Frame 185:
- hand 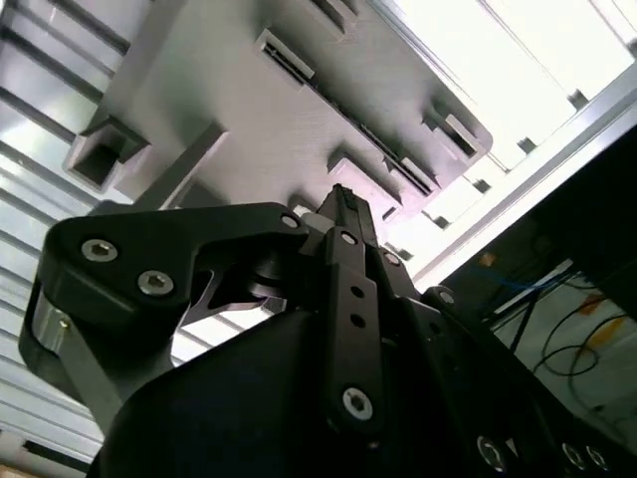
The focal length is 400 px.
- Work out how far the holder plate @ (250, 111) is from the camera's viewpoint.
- 25.7 cm
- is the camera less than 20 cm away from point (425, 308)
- yes
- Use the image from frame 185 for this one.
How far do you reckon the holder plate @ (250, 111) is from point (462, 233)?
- 18.4 cm
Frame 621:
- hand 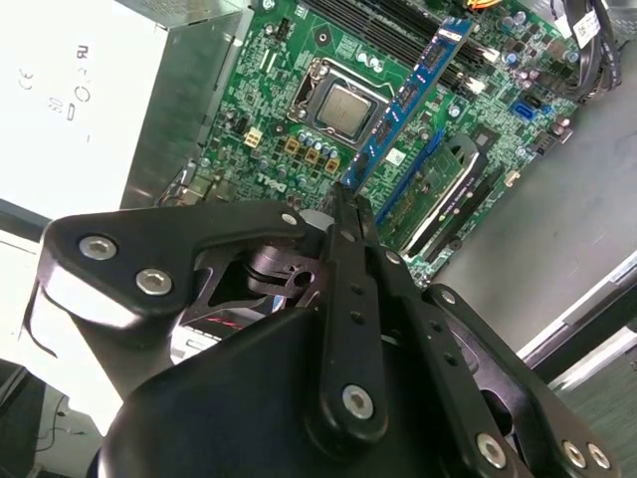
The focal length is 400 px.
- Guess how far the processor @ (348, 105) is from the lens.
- 30.0 cm
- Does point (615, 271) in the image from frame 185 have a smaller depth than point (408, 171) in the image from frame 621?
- no
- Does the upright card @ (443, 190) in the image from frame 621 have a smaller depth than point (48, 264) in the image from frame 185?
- no
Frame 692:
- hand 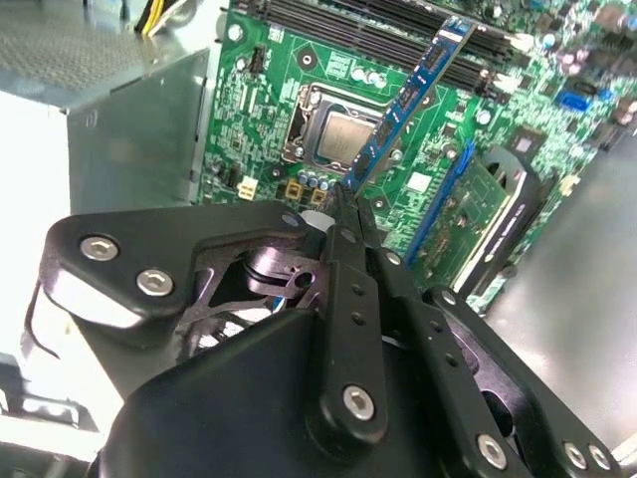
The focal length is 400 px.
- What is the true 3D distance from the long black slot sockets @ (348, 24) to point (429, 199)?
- 12.5 cm
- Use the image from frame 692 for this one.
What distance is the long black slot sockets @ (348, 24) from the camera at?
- 21.8 cm
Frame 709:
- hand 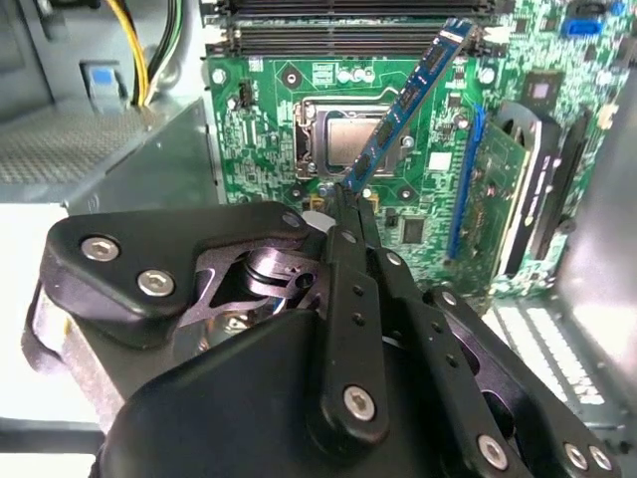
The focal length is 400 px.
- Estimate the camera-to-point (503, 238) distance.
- 20.4 cm
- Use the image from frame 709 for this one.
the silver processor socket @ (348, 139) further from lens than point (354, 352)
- yes
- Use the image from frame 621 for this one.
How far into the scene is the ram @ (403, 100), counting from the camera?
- 17.5 cm
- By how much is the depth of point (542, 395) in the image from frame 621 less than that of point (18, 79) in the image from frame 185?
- 16.3 cm
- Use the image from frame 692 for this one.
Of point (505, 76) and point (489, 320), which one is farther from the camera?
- point (489, 320)
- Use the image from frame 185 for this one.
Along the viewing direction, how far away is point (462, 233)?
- 30.9 cm
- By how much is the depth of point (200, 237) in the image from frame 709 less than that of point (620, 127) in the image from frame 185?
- 16.8 cm
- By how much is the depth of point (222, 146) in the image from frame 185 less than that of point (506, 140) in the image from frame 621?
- 4.3 cm
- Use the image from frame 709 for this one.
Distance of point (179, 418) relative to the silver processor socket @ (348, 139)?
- 21.2 cm
